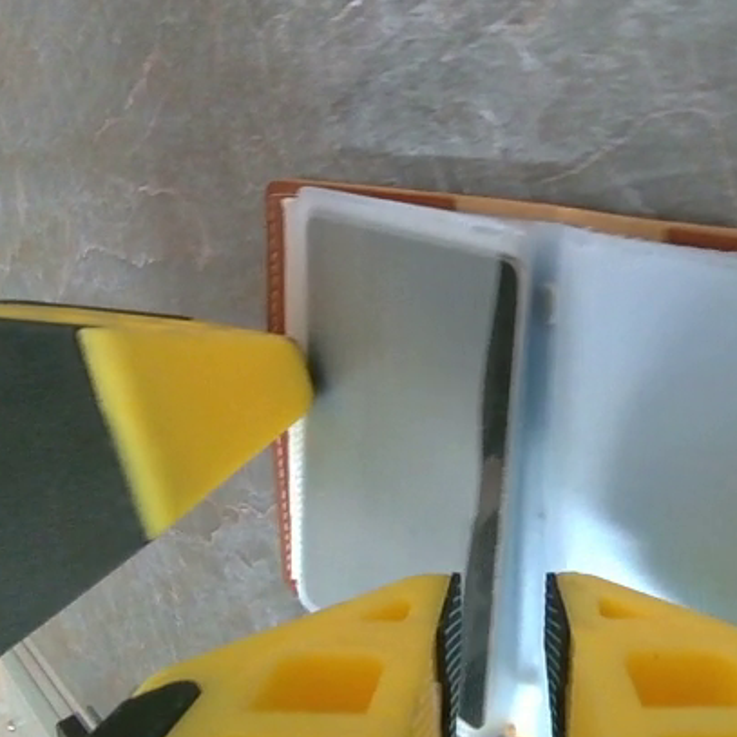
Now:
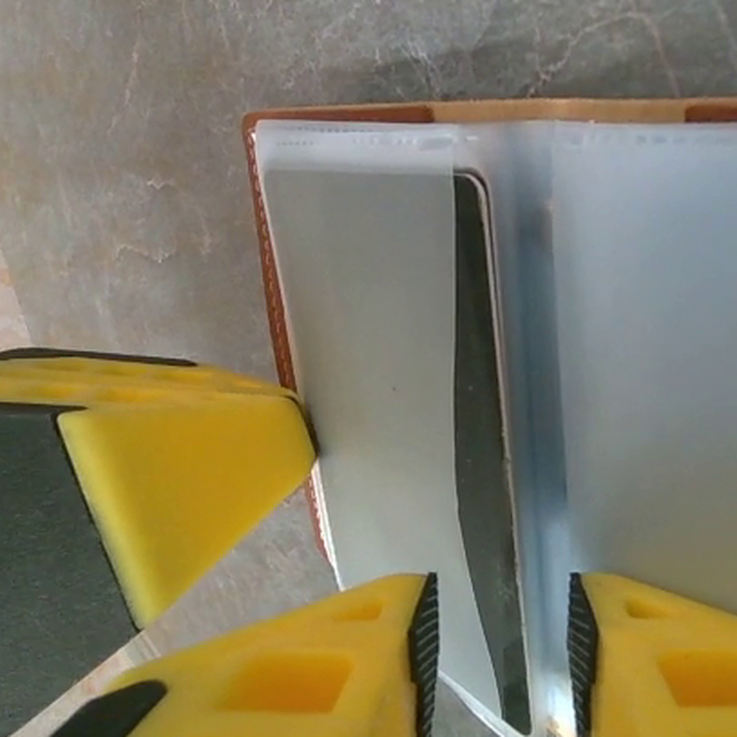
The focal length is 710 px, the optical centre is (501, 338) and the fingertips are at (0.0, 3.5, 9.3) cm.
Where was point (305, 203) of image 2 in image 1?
[345, 249]
